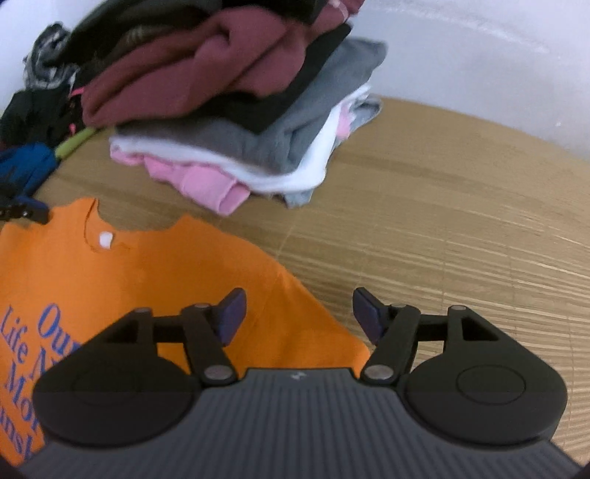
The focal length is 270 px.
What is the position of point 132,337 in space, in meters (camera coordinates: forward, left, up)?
(0.079, 0.056, -0.033)

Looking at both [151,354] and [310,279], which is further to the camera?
[310,279]

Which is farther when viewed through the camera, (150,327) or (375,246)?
(375,246)

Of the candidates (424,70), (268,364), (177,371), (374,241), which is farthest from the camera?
(424,70)

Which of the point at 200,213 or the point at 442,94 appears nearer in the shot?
the point at 200,213

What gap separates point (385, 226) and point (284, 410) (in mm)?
191

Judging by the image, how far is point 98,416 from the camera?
0.038 m

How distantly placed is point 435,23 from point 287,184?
35.4 centimetres

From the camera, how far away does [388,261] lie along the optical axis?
0.195 metres

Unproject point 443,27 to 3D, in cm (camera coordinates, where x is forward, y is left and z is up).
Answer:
(27.8, -21.8, 32.0)

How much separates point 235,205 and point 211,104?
93 millimetres

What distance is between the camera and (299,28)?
0.177 metres

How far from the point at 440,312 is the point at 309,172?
0.493 ft

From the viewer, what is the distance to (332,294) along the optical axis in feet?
0.599

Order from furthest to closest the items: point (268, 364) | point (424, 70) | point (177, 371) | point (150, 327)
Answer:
point (424, 70) > point (268, 364) > point (150, 327) > point (177, 371)

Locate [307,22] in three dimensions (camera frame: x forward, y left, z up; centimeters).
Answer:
(14.8, -0.8, 15.0)

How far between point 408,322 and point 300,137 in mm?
181

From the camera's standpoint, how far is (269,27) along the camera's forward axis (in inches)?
5.60

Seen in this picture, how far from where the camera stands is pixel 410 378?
55mm

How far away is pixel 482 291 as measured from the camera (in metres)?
0.168

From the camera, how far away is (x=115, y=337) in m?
0.073

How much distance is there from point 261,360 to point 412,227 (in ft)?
0.503

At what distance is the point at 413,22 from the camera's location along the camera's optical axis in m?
0.290
